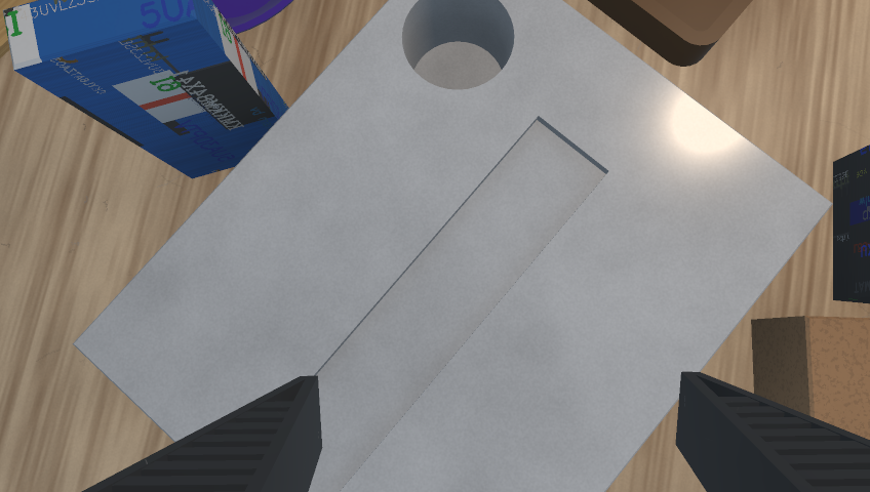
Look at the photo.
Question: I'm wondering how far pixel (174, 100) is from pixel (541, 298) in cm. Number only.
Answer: 11.7

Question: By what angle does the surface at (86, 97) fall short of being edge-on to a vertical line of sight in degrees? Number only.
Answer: 0

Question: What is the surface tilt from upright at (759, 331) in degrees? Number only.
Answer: 0

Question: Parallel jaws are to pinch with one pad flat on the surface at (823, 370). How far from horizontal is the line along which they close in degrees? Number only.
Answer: 90

